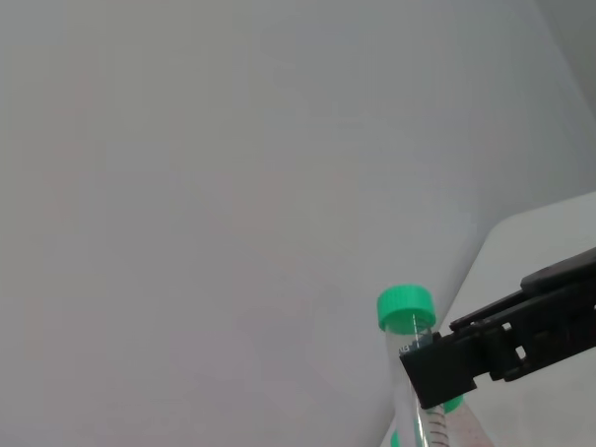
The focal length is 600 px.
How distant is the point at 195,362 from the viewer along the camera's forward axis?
1.385 ft

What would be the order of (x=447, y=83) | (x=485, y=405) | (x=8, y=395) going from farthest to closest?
(x=447, y=83) → (x=485, y=405) → (x=8, y=395)

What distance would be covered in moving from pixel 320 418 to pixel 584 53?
0.649m

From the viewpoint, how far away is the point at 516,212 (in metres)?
0.751

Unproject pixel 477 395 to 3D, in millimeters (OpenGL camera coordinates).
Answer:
(143, -138, -487)

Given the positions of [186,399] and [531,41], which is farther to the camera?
[531,41]

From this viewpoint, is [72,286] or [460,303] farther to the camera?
[460,303]

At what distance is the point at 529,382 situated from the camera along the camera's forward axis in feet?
1.533

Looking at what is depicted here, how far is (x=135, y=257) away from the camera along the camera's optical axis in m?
0.407

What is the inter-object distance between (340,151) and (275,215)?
0.351 ft

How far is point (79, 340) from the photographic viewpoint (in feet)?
1.220

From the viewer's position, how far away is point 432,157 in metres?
0.656

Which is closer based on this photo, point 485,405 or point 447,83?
point 485,405

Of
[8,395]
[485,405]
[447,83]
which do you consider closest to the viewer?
[8,395]

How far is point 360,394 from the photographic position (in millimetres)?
522

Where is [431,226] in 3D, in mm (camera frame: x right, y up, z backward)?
(141, -4, -634)

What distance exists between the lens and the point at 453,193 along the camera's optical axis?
67.1 centimetres

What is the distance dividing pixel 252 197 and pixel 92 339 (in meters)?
0.169

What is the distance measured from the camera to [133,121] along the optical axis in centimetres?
42.3

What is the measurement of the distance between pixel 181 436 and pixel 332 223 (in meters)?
0.224

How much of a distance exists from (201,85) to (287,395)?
0.824ft

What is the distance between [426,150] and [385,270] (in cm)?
15.5

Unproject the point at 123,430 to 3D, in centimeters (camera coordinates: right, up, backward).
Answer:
(-10.9, -13.0, -37.9)
